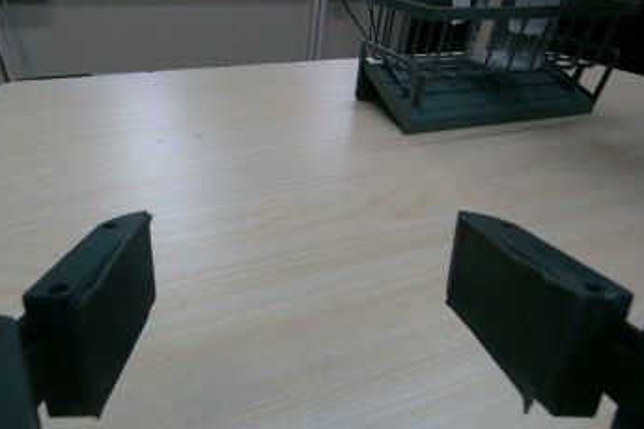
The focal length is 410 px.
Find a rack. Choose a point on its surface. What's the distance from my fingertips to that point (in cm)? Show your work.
Where the fingertips would meet: at (303, 232), depth ≈ 11.4 cm
Rack: at (445, 88), depth ≈ 39.5 cm
Ahead = object depth - fingertip depth = 39.5 - 11.4 = 28.1 cm
Right of the fingertips ≈ 16.3 cm
Down from the fingertips ≈ -12.2 cm
Total distance = √(ahead² + right² + down²) = √(28.1² + 16.3² + (-12.2)²) = 34.7 cm
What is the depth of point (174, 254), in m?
0.222
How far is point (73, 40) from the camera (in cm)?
156.4
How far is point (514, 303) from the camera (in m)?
0.078
